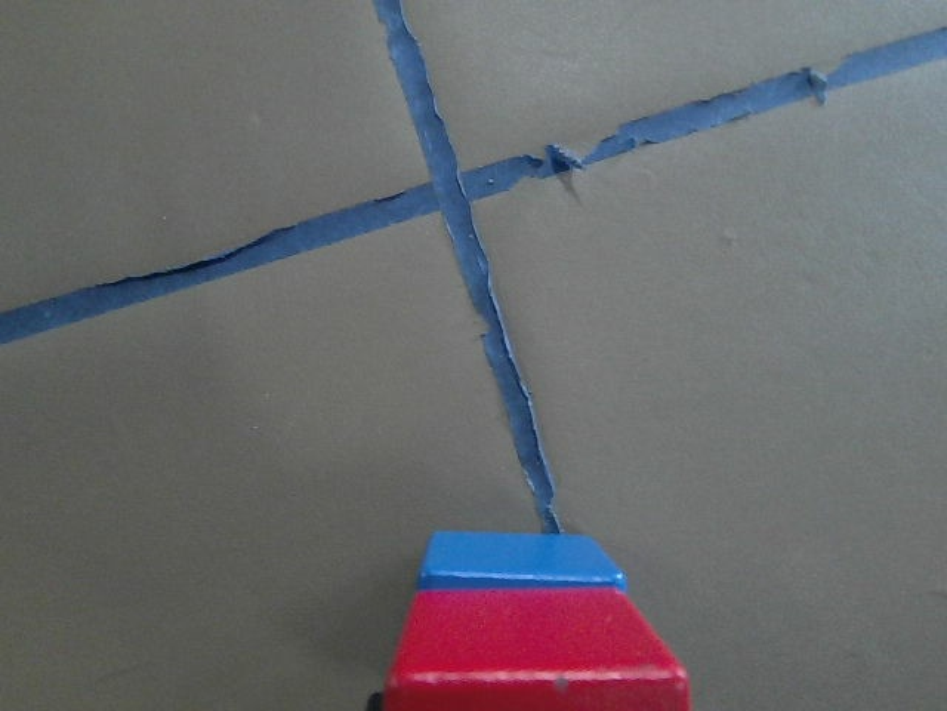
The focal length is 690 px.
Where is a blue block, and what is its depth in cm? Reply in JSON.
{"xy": [462, 562], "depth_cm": 17.0}
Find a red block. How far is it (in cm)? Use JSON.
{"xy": [573, 648], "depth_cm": 12.8}
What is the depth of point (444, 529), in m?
0.211
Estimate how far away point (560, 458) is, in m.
0.214
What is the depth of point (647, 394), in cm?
21.6
